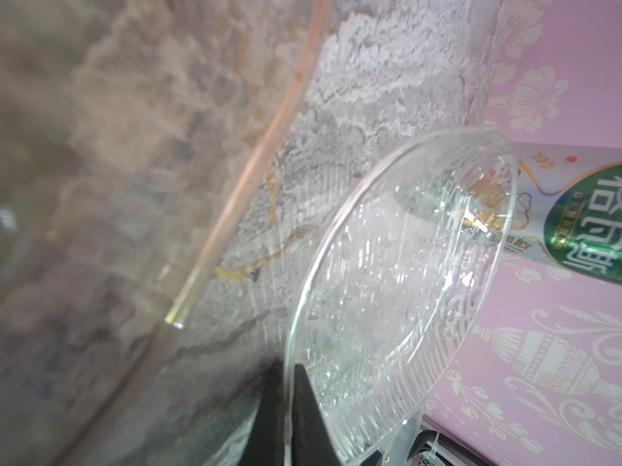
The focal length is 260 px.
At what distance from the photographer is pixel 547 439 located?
1.286 feet

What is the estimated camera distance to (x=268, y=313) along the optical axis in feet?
0.272

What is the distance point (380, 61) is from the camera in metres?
0.092

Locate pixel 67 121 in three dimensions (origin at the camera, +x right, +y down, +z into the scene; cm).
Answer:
(-3.6, -1.5, 3.5)

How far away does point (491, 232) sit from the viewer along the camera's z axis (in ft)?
0.545

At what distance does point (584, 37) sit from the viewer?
0.749 feet

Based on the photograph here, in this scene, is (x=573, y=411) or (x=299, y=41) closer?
(x=299, y=41)

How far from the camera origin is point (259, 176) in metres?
0.065

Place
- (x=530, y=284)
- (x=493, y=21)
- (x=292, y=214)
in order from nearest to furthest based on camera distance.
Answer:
1. (x=292, y=214)
2. (x=493, y=21)
3. (x=530, y=284)

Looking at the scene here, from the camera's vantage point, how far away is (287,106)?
2.60 inches

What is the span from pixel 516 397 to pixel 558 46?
402 mm

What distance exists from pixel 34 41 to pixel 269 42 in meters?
0.041

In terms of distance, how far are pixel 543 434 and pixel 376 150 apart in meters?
0.499

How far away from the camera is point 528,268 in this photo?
321 millimetres

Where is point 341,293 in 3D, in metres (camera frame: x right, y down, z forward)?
(0.013, 0.024, 0.114)

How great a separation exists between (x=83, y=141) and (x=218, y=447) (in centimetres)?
9.0

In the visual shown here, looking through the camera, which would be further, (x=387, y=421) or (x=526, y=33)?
(x=526, y=33)

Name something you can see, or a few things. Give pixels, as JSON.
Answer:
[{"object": "clear glass plate", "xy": [403, 290]}]
